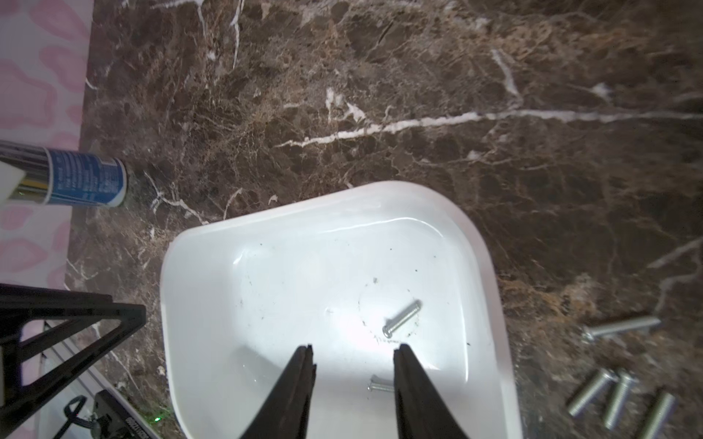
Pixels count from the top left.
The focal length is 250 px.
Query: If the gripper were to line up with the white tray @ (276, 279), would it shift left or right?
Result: Easy: left.
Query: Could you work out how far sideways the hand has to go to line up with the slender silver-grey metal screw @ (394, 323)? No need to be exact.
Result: Roughly 3 cm right for the slender silver-grey metal screw @ (394, 323).
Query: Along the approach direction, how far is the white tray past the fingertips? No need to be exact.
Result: That'd be 12 cm.
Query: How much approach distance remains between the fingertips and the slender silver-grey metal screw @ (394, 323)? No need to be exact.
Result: Close to 7 cm.
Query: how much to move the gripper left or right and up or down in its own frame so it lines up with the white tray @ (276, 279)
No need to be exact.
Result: In the gripper frame, pointing the fingers straight at the white tray @ (276, 279) calls for a shift of 7 cm left and 6 cm down.
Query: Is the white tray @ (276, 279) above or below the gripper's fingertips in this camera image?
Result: The white tray @ (276, 279) appears above the gripper's fingertips in the camera image.
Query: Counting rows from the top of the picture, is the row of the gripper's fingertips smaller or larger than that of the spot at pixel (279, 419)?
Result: The row number is smaller for the gripper's fingertips.
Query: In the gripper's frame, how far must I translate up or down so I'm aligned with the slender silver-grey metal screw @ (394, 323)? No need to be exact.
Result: In the gripper's frame, the vertical correction needed to align with the slender silver-grey metal screw @ (394, 323) is 6 cm down.
